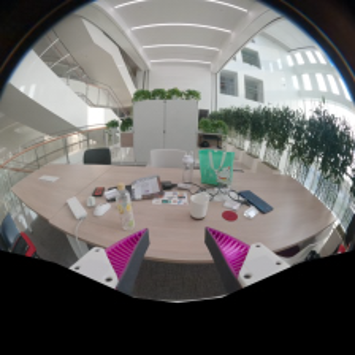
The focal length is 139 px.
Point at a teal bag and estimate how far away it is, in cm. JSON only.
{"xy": [218, 165], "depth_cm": 97.7}
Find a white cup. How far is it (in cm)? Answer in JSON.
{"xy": [199, 205], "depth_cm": 63.3}
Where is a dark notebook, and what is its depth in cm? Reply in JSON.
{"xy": [254, 202], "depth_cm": 78.7}
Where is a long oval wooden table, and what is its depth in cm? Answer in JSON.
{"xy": [159, 232], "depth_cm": 58.4}
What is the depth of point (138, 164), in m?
3.552
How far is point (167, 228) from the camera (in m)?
0.603
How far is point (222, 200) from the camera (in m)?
0.833
